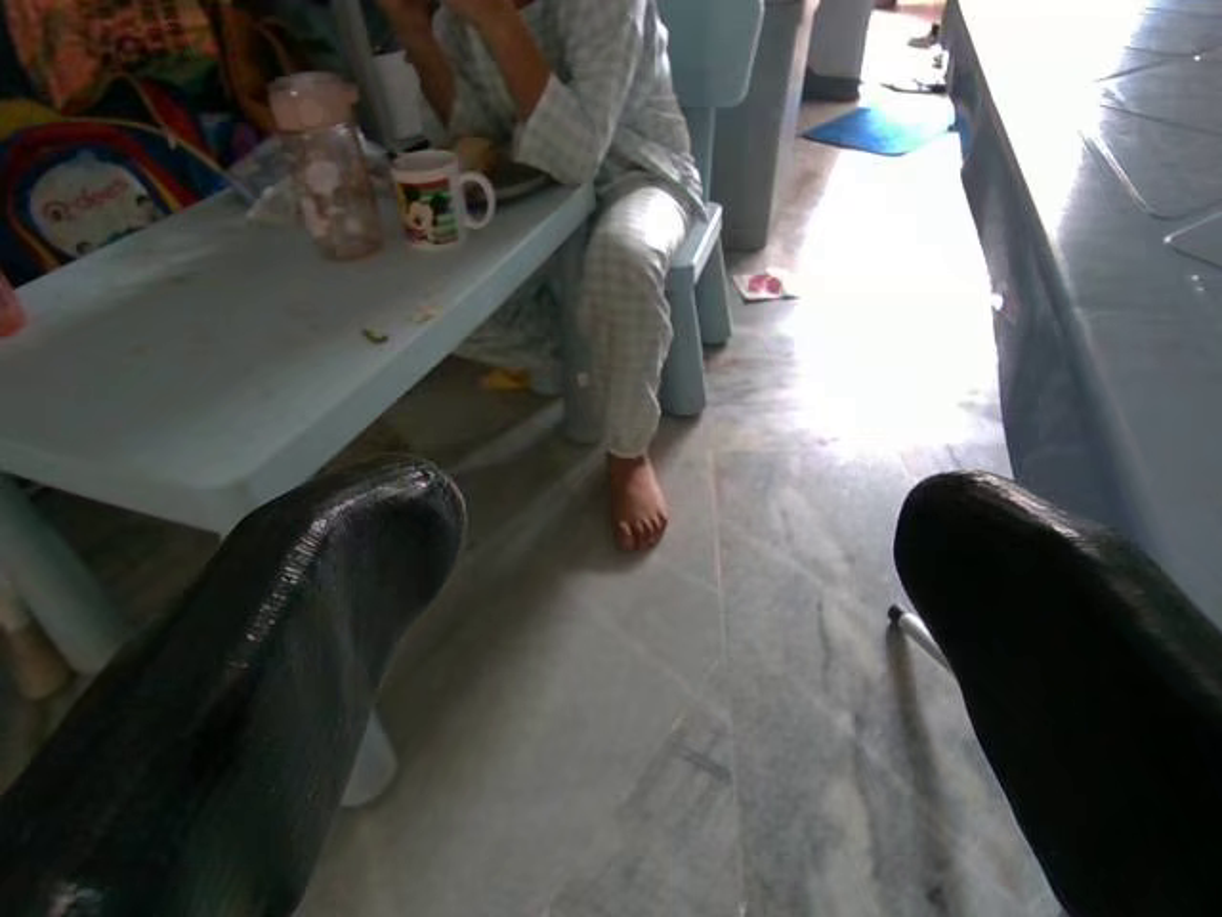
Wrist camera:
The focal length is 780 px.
The bottle @ [312, 104] — how wide is it in reality (centimetres)? Just the number.

7.9

Compute the depth of the bottle @ [312, 104] in camera coordinates. Measure in centimetres. Just the number.

82.0

